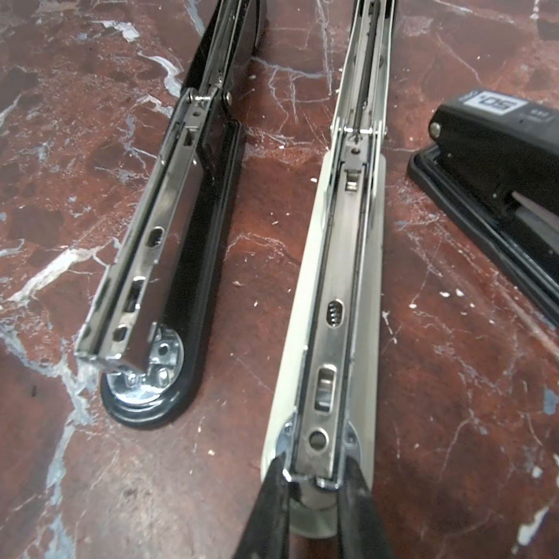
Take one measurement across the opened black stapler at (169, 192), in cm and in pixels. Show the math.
Actual span: about 18.8 cm
Edge pixels: (126, 425), (198, 44)
Span in the image = sqrt((198 - 126)^2 + (425 - 44)^2) = 388 px
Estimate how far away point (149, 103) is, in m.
0.210
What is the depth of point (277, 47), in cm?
22.9
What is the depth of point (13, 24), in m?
0.274
